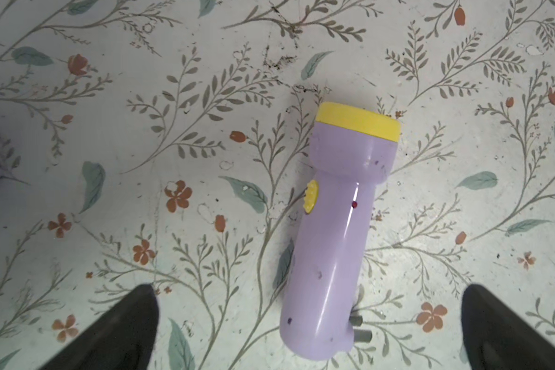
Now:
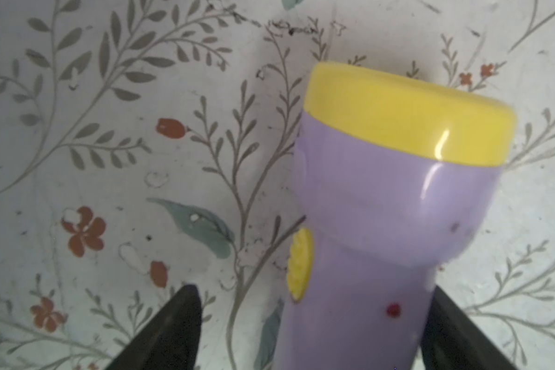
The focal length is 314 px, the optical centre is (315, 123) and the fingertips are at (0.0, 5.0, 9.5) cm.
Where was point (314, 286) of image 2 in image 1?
[319, 201]
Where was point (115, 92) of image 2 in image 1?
[209, 116]
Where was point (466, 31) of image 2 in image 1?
[388, 95]
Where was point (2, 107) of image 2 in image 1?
[141, 121]
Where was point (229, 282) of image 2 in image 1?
[262, 228]
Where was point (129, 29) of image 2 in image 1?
[221, 84]
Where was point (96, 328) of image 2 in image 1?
[174, 261]
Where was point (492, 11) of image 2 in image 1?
[399, 86]
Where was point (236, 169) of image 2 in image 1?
[271, 160]
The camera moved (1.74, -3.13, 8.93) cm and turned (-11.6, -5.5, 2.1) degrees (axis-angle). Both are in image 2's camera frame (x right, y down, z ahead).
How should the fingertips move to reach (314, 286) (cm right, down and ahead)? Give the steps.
In image 1: (319, 201)
Lens distortion: small
Corrected for the turn = (319, 201) rotated by (11.6, 5.5, -2.1) degrees = (350, 135)
Parallax in y = 135 - 286 = -151 px
Pixels from centre = 135 - 123 = 12 px
Depth = (focal length × move down - pixels from centre × move ahead) / parallax = (314 × (-3.13) - 12 × 8.93) / (-151) = (-982.82 - 107.16) / (-151) = -1089.98 / (-151) = 7.2 cm
Right of the camera ≈ 0.0 cm
Down from the camera ≈ 3.5 cm
Offset = (right, down, depth) - fingertips = (0.0, 3.5, 7.2) - (0.0, 5.0, 9.5) = (0.0, -1.5, -2.3) cm
Between the fingers? no
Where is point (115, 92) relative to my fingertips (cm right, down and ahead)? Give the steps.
In image 1: (209, 116)
Lens distortion: small
Corrected for the turn = (209, 116) rotated by (11.6, 5.5, -2.1) degrees = (238, 56)
Parallax in x = 238 - 115 = 123 px
Pixels from centre = 238 - 315 = -77 px
Depth = (focal length × move right - pixels from centre × move ahead) / parallax = (314 × 1.74 - (-77) × 8.93) / 123 = (546.36 - (-687.61)) / 123 = 1233.97 / 123 = 10.0 cm
Right of the camera = (x - centre x) × depth / focal length = (115 - 315) × 10.0 / 314 = -6.4 cm
Down from the camera = (y - centre y) × depth / focal length = (92 - 123) × 10.0 / 314 = -1.0 cm
Offset = (right, down, depth) - fingertips = (-6.4, -1.0, 10.0) - (0.0, 5.0, 9.5) = (-6.4, -6.0, 0.5) cm
Between the fingers? no
